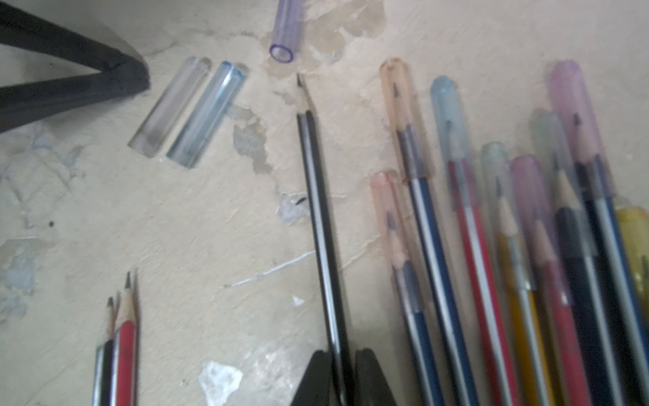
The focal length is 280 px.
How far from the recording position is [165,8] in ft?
0.501

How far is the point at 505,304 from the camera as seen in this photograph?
0.088 m

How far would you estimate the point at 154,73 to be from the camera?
145 mm

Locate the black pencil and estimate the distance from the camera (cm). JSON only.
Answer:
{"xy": [315, 173], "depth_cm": 11.3}

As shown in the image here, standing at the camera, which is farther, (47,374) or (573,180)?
(47,374)

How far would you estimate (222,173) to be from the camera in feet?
0.410

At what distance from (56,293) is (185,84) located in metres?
0.106

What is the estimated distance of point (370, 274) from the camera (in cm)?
10.2

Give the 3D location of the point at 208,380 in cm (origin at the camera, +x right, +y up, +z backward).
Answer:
(-4.5, -6.4, -10.8)

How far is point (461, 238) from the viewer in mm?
98

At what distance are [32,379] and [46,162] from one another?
0.306ft

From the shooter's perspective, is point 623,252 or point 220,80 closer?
point 623,252

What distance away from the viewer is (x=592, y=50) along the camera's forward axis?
0.102 meters

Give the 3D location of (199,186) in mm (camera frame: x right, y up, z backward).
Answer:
(-55, 7, -126)

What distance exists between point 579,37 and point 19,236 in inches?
10.23

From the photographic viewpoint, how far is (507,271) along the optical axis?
88mm

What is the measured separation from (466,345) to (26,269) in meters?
0.193
